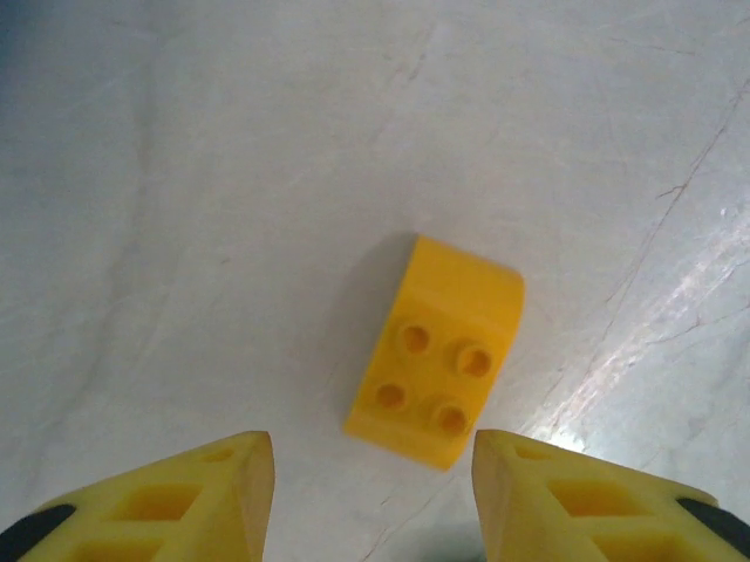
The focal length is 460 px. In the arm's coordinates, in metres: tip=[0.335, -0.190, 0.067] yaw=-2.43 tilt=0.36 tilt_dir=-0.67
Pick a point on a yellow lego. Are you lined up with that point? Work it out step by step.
Yellow lego: at (436, 351)
Spot straight below the gripper: (378, 406)
Gap right in the picture ≈ 0.015 m
Gap up in the picture ≈ 0.015 m
Picture right, in the arm's axes = (cos(yaw), sin(yaw)) = (cos(-2.43), sin(-2.43)) = (-0.757, -0.653)
Picture up, in the arm's axes = (-sin(yaw), cos(yaw)) = (0.653, -0.757)
Move = gap right × picture right + gap up × picture up = 0.015 × (-0.757, -0.653) + 0.015 × (0.653, -0.757) = (-0.002, -0.021) m
Goal = tip + move = (0.335, -0.190) + (-0.002, -0.021) = (0.333, -0.211) m
Length of the move = √((-0.002)² + (-0.021)²) = 0.021 m
Lined up (within 0.02 m)? 0.021 ≥ 0.02, so no
